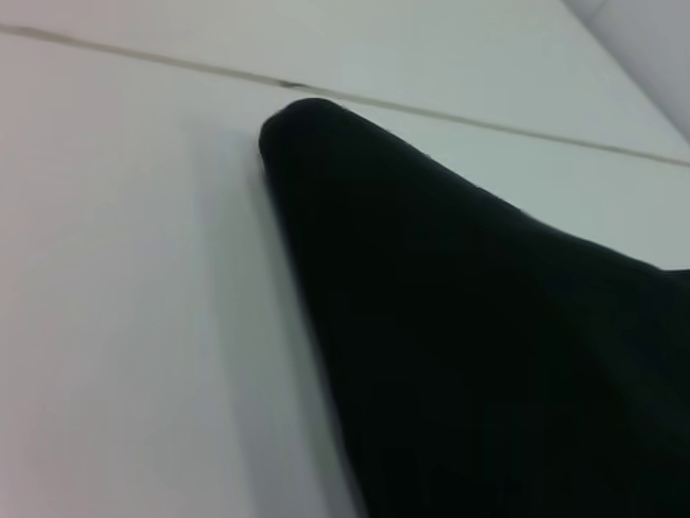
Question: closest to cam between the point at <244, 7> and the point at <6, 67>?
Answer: point at <6, 67>

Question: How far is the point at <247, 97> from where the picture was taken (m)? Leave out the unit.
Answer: 0.352

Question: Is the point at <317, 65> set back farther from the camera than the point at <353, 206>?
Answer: Yes

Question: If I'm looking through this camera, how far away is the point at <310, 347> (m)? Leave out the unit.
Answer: 0.266

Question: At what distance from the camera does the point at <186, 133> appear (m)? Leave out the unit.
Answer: 0.310

